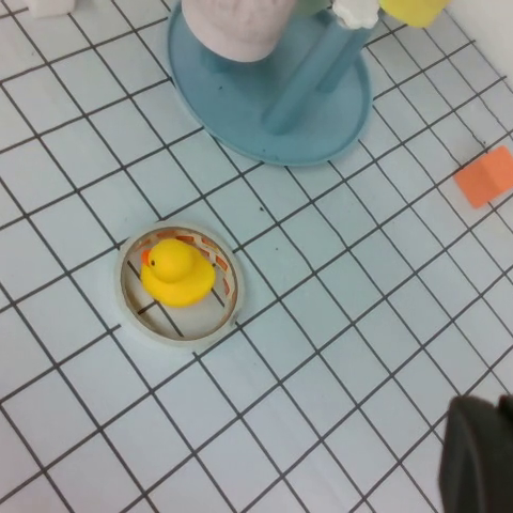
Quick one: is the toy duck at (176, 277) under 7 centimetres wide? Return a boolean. True
